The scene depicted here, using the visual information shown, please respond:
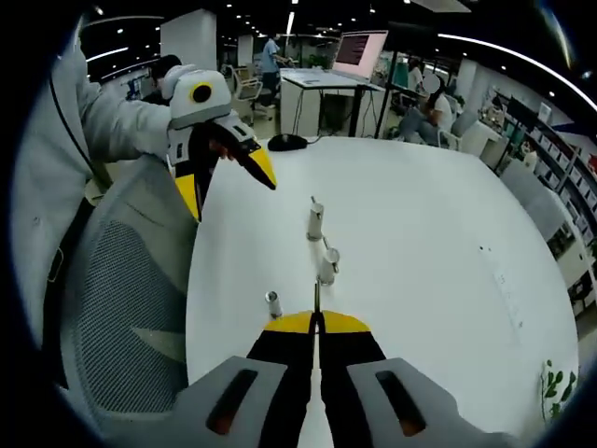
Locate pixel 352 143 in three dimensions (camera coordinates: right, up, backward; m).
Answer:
(0.131, 0.259, -0.568)

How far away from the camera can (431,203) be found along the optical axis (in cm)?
40.9

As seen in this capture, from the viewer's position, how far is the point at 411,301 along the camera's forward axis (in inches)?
10.01

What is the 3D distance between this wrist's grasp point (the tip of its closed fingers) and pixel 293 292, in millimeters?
139

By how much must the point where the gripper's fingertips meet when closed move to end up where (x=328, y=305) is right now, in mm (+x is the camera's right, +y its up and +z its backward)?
(21, -44, -123)

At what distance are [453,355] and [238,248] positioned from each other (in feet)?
1.252

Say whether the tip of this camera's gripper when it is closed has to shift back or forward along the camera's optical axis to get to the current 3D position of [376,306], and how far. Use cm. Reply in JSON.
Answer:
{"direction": "forward", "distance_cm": 12.4}

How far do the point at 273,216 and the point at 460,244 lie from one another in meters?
0.389

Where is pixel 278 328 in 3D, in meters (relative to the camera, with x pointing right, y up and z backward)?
(-0.015, -0.048, -0.085)

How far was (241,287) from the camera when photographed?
0.256 metres

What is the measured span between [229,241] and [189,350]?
0.185 metres

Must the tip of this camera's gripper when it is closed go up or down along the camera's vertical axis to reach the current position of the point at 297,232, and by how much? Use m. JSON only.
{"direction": "up", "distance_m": 0.051}

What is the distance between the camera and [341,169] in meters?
0.463

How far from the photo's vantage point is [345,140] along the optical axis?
1.900 ft

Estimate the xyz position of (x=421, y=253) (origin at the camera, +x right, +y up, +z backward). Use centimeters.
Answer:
(19.9, -4.8, -31.3)

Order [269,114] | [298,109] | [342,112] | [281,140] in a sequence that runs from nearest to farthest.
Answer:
[281,140] < [298,109] < [342,112] < [269,114]

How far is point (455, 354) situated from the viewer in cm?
19.0

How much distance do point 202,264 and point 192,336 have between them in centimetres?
11.4

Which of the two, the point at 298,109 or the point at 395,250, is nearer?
the point at 395,250

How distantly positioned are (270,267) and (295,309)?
73 mm

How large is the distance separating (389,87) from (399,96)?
1374 mm

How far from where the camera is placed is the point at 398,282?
0.902ft

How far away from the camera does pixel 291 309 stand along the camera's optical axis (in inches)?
9.53

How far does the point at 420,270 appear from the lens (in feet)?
0.951

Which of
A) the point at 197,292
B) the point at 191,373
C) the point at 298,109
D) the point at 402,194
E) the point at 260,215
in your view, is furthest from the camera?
the point at 298,109

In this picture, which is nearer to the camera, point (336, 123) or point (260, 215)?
point (260, 215)
